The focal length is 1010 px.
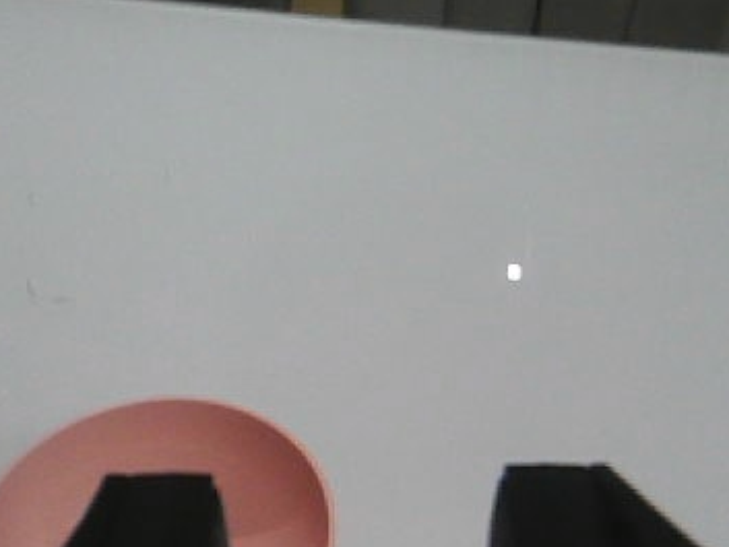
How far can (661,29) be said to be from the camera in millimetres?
1185

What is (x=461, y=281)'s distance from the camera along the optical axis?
59.6 centimetres

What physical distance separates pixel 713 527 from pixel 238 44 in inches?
21.40

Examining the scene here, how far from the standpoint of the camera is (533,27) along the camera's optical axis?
1279mm

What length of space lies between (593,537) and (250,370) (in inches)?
17.10

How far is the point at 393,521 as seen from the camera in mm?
455

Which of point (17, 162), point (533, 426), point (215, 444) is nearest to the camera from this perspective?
point (215, 444)

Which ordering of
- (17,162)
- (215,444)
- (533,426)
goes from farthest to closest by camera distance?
1. (17,162)
2. (533,426)
3. (215,444)

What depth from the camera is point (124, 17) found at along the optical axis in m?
0.864

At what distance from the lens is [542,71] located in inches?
32.00

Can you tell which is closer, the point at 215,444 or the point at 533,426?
the point at 215,444

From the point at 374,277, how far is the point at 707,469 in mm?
209

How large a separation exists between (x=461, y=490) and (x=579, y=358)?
0.118 m

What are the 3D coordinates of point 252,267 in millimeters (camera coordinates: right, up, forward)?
(-66, 4, 598)

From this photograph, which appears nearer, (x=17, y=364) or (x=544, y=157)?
(x=17, y=364)

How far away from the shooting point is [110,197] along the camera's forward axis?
651mm

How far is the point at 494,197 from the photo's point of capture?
669 millimetres

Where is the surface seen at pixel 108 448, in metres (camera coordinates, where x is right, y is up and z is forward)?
(-0.105, -0.072, 0.416)

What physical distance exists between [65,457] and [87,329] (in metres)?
0.151

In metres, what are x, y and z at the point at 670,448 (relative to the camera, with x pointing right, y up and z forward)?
(0.148, -0.085, 0.499)

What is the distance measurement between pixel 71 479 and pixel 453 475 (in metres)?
0.174

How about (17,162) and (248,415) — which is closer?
(248,415)

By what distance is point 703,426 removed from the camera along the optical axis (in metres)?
0.511
